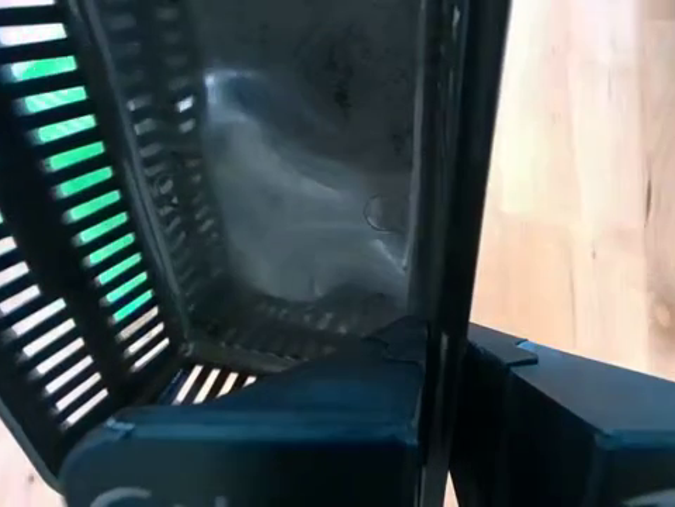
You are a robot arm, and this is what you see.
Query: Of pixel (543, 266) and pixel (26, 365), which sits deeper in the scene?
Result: pixel (543, 266)
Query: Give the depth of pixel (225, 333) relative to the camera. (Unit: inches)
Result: 8.4
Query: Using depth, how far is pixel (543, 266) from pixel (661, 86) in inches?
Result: 5.8
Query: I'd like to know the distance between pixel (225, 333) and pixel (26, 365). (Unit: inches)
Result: 2.9
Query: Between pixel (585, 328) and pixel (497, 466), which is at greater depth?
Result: pixel (585, 328)
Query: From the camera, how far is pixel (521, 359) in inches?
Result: 2.6
